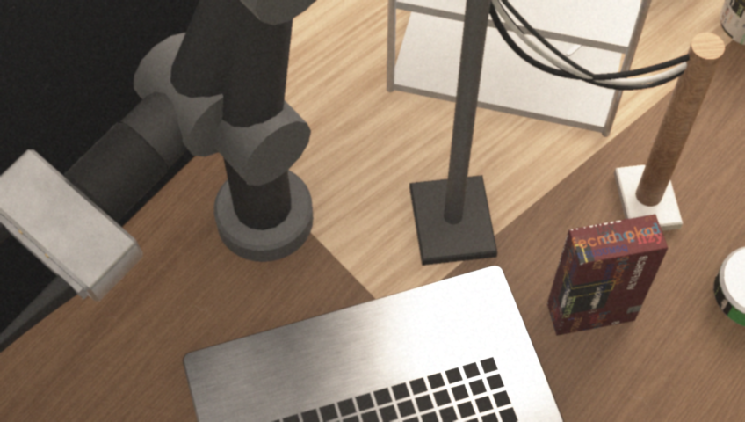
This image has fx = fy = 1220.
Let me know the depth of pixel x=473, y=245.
1.31m
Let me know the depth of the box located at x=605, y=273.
1.16m
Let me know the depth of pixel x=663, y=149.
1.24m
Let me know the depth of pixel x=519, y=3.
1.28m
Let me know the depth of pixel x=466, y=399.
1.23m
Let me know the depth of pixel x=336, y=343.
1.26m
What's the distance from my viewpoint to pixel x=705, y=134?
1.40m
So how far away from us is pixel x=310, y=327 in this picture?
1.27m
